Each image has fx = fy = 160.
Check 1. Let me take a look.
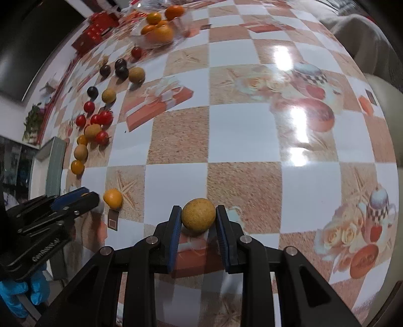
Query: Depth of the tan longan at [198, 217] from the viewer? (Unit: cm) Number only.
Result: 10.5
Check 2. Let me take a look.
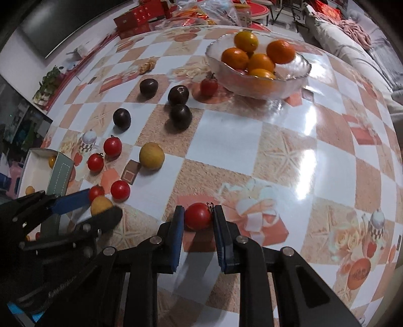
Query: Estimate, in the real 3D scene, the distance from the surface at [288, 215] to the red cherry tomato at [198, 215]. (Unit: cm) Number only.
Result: 8.1
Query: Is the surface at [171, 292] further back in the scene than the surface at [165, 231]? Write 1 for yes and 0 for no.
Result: 1
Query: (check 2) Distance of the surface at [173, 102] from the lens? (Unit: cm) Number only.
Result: 16.5
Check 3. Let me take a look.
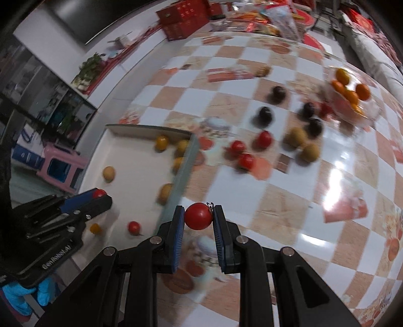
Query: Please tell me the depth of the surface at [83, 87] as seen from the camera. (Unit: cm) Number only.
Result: 116.5
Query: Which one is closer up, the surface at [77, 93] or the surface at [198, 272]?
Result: surface at [198, 272]
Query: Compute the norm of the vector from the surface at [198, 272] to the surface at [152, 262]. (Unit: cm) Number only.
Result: 14.4
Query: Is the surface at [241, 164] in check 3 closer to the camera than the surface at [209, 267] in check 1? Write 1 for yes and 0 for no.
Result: 0
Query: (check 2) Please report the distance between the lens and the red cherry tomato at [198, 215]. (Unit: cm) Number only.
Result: 11.2
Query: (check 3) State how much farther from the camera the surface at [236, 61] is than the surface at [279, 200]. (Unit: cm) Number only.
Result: 10.4
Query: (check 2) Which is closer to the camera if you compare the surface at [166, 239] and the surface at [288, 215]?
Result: surface at [166, 239]
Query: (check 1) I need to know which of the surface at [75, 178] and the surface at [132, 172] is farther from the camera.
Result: surface at [75, 178]
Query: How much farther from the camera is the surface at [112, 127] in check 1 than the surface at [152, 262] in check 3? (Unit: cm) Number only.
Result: 13.5
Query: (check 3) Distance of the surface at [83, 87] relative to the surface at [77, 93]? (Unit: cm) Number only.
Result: 15.0
